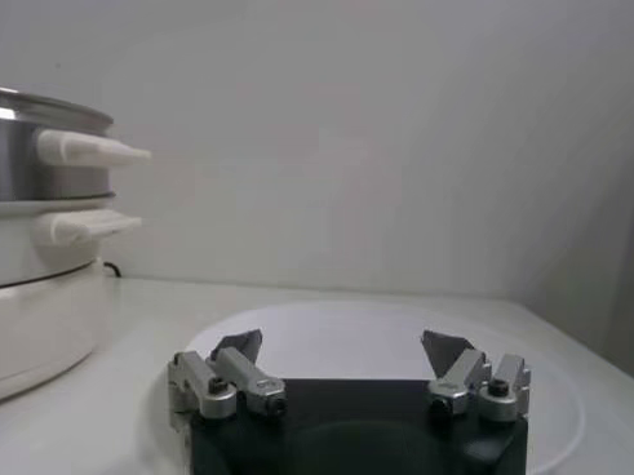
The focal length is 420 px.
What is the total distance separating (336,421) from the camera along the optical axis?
139 mm

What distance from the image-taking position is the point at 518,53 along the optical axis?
613mm

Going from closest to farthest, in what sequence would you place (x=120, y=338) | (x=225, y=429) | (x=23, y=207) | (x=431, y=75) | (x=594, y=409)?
1. (x=225, y=429)
2. (x=23, y=207)
3. (x=594, y=409)
4. (x=120, y=338)
5. (x=431, y=75)

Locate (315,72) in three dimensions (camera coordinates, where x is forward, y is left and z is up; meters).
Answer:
(0.627, 0.002, 0.244)

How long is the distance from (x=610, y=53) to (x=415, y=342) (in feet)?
1.72

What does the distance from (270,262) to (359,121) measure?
10.09 inches

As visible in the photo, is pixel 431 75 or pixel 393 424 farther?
pixel 431 75

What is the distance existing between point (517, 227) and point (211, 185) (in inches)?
18.91

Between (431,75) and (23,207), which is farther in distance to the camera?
(431,75)

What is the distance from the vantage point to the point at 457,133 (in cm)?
63.3

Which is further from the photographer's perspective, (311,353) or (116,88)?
(116,88)

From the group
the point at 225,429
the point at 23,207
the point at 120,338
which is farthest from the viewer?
the point at 120,338

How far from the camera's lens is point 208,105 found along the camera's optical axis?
641 millimetres

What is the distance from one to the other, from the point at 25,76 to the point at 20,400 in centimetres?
53.8

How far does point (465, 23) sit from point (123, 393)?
63.3 cm

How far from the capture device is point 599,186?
2.095 ft

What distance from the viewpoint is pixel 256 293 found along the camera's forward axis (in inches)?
24.84

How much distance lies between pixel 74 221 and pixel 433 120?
1.652 feet

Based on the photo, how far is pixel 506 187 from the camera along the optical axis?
643 mm

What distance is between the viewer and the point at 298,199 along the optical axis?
2.149 ft

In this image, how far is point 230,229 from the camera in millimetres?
665

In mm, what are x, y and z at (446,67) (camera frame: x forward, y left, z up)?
(620, -191, 250)

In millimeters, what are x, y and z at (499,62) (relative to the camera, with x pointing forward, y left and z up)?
(616, -269, 258)
